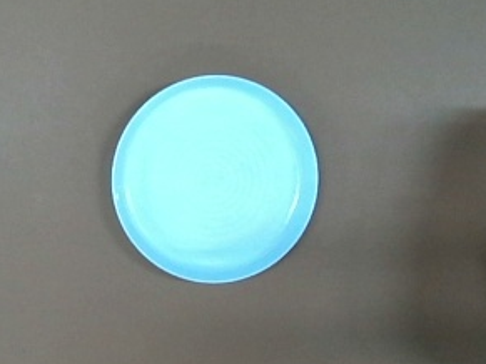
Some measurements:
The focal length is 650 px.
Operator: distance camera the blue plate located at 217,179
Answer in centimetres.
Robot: about 59.4 cm
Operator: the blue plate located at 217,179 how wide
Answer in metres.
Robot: about 0.187 m
